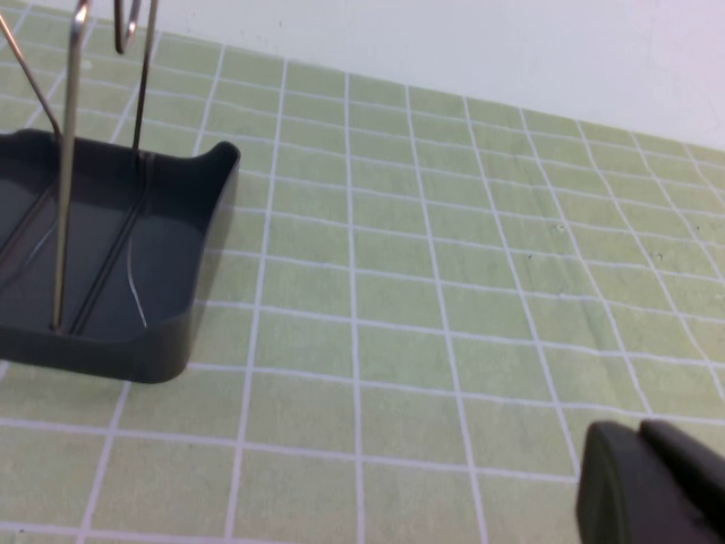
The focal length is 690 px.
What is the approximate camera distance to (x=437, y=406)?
33.8cm

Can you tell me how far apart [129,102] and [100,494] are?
0.29 metres

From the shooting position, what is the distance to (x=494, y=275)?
425 millimetres

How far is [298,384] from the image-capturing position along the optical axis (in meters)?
0.33

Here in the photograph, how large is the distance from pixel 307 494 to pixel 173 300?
12.3cm

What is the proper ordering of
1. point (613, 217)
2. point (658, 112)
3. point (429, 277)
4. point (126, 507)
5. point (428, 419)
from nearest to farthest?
point (126, 507), point (428, 419), point (429, 277), point (613, 217), point (658, 112)

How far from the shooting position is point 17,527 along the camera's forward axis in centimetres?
24.9

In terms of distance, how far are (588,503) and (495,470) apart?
214mm

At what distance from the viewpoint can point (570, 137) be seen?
58.9 centimetres

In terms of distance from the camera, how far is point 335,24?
55.3 cm

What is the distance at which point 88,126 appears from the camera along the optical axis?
0.44 metres

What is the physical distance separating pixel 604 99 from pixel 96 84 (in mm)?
415

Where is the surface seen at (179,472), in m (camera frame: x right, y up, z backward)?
(-0.073, -0.075, -0.280)

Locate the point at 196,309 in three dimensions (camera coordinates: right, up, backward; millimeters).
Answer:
(-82, -11, -342)

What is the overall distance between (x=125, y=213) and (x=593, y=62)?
408 mm

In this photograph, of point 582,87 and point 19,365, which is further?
point 582,87

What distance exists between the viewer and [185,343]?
307 millimetres

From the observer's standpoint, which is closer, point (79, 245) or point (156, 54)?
point (79, 245)

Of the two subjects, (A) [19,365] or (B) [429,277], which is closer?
(A) [19,365]

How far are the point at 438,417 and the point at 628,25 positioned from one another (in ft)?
1.31

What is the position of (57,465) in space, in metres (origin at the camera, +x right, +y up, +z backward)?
(-0.118, -0.069, -0.269)

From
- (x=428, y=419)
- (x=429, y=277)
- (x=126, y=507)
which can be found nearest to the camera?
(x=126, y=507)

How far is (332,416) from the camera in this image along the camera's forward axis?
0.32m
